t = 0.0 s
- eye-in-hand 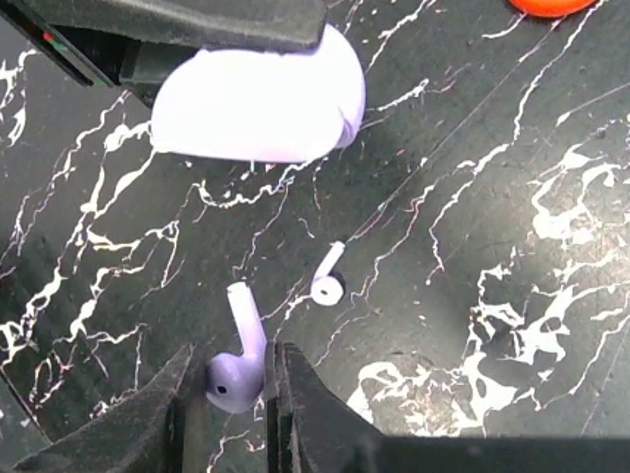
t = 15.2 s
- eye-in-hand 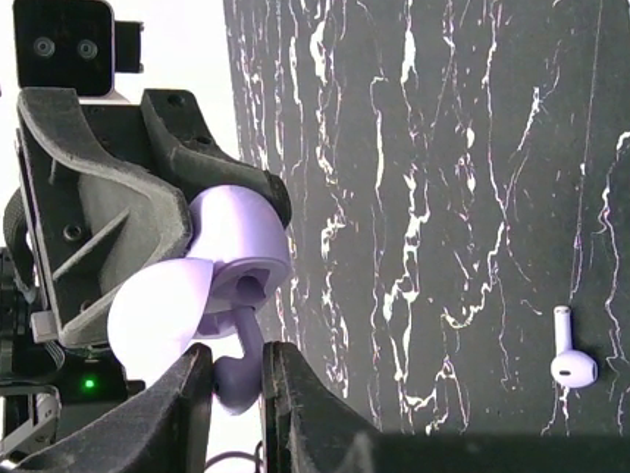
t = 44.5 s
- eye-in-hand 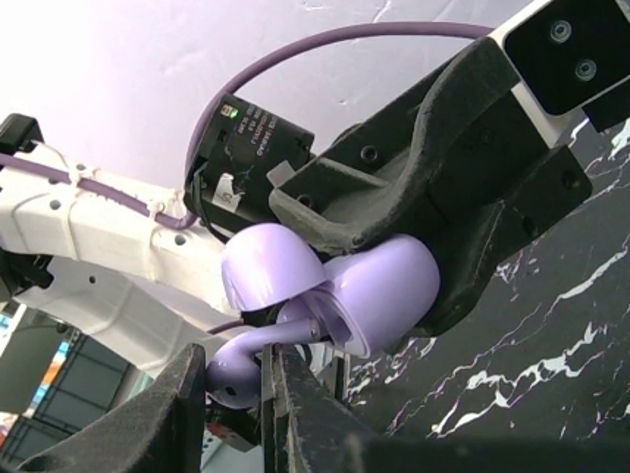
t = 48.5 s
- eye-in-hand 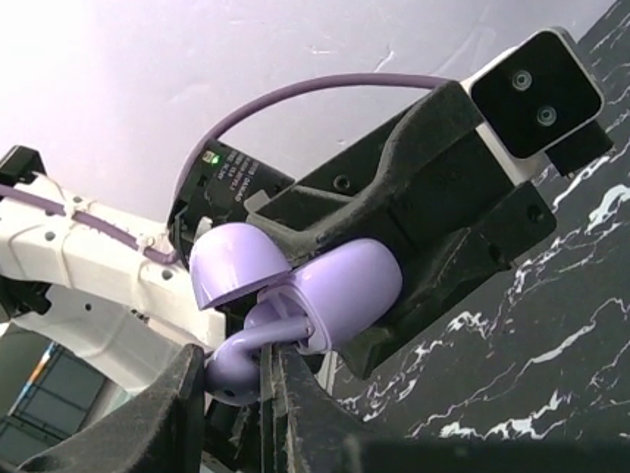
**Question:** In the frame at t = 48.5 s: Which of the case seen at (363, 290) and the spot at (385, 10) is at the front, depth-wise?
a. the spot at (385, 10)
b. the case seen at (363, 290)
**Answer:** b

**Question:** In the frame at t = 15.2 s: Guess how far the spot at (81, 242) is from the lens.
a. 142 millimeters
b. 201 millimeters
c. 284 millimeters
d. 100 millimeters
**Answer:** b

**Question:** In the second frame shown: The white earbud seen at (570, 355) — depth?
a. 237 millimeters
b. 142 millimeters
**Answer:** a

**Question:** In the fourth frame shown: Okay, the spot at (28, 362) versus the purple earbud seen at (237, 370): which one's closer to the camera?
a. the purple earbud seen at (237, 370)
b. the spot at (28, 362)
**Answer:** a

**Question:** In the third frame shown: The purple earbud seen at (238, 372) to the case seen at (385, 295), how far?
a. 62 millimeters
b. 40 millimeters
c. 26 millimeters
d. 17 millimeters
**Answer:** b

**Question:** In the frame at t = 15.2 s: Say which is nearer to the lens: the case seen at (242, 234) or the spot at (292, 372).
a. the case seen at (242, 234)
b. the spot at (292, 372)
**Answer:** b

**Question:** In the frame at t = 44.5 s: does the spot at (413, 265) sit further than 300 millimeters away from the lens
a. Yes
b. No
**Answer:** b

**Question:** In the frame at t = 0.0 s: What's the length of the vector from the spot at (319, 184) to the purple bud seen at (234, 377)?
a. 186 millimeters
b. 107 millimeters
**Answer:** a

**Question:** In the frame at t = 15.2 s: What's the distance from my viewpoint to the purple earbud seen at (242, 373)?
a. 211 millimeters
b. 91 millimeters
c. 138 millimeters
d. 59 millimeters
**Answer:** c

